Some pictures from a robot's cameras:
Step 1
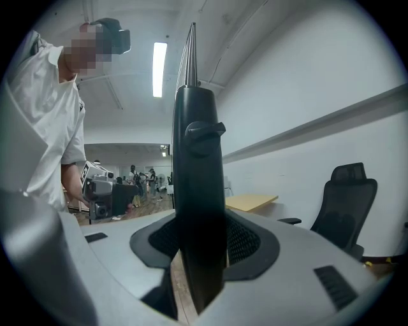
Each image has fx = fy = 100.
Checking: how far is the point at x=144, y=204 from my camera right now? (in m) Around 3.39 m.
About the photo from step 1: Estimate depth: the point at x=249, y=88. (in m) Around 1.40 m.
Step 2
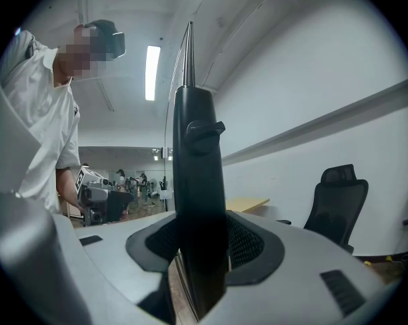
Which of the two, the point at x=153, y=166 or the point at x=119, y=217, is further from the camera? The point at x=153, y=166.
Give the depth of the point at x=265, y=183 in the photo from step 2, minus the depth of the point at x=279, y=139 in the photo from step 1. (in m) 0.22 m.
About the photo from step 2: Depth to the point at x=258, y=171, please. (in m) Around 1.44 m.
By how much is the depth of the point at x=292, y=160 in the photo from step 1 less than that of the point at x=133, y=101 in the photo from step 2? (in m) 1.41 m.
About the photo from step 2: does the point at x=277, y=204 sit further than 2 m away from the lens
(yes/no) No.
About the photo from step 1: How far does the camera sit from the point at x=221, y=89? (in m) Around 2.15 m.
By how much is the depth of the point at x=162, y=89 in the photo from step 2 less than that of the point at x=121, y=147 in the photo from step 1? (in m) 2.12 m.
